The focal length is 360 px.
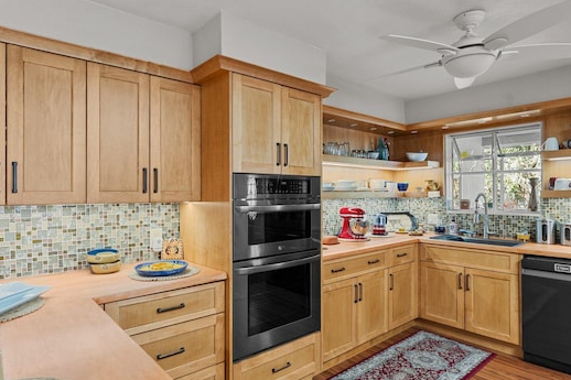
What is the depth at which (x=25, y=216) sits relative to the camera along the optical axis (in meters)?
2.12

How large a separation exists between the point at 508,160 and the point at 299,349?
309cm

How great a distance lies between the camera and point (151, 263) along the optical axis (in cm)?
234

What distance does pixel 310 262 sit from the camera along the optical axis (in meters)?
2.72

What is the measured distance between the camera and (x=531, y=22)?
1.83m

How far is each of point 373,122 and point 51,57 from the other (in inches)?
118

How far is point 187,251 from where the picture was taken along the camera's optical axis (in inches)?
105

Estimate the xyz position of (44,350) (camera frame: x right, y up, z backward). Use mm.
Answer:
(-779, -520, -1134)

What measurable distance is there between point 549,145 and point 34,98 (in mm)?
4146

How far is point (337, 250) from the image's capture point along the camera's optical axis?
3094mm

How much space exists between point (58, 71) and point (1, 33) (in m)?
0.29

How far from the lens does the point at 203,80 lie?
8.22 feet

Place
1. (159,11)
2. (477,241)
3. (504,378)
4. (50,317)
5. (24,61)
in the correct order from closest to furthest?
(50,317)
(24,61)
(159,11)
(504,378)
(477,241)

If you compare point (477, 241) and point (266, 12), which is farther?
point (477, 241)

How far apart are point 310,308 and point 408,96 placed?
9.48 feet

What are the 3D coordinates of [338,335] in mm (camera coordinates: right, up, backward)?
(431, -1186, -2980)

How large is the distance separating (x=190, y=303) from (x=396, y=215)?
3.07 metres

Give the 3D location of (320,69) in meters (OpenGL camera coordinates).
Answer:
(0.27, 0.95, -2.92)

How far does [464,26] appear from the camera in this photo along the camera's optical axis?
8.07 feet

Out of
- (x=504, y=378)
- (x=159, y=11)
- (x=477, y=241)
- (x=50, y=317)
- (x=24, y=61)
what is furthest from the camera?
(x=477, y=241)

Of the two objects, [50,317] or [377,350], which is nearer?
[50,317]

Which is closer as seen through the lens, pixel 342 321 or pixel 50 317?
pixel 50 317

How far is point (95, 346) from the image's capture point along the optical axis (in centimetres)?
117
